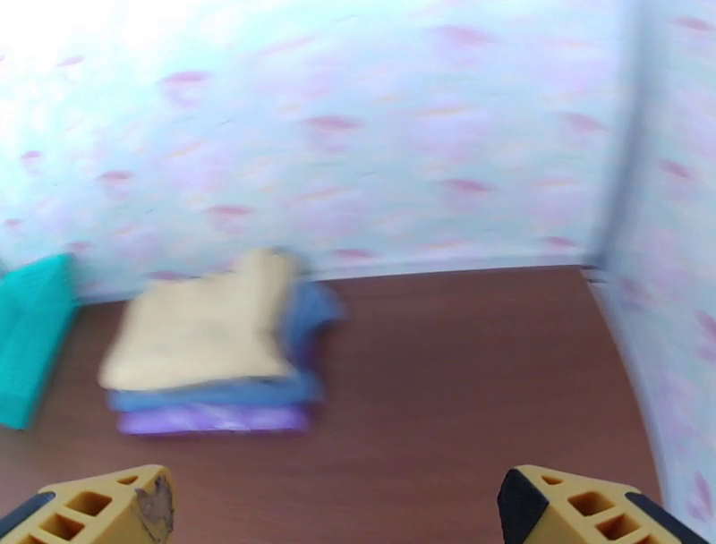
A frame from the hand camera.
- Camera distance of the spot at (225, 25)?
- The camera is 0.306 metres from the spot at (225, 25).
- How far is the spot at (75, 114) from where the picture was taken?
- It's about 0.351 metres away.
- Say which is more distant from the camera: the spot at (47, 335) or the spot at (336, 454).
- I'd go with the spot at (47, 335).
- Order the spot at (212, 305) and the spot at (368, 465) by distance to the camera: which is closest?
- The spot at (368, 465), by the look of it.
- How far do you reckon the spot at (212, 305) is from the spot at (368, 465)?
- It comes to 0.256 metres.
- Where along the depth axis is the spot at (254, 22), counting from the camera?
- Somewhere near 0.307 metres.
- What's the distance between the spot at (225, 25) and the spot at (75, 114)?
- I get 0.246 metres.
